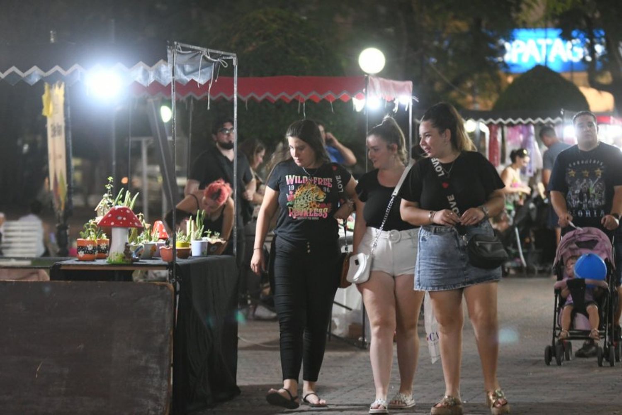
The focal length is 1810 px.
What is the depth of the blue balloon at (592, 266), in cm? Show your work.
Endpoints: (573, 266), (606, 267)
Real size ≈ 27.7 cm
Size in pixels = √((606 - 573)² + (267 - 266)²) = 33 px
Distance = focal length · real size / size in pixels = 1810 · 27.7 / 33 = 1519.3 cm
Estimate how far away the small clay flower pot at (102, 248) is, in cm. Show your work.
Endpoints: (103, 238), (102, 259)
Real size ≈ 14.5 cm
Size in pixels = √((103 - 102)² + (259 - 238)²) = 21 px
Distance = focal length · real size / size in pixels = 1810 · 14.5 / 21 = 1249.8 cm
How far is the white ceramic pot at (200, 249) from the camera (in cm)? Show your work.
Endpoints: (190, 248), (207, 248)
Real size ≈ 12.8 cm
Size in pixels = 207 - 190 = 17 px
Distance = focal length · real size / size in pixels = 1810 · 12.8 / 17 = 1362.8 cm
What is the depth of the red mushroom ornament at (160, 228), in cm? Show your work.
Endpoints: (159, 220), (159, 239)
Real size ≈ 14.6 cm
Size in pixels = 239 - 220 = 19 px
Distance = focal length · real size / size in pixels = 1810 · 14.6 / 19 = 1390.8 cm
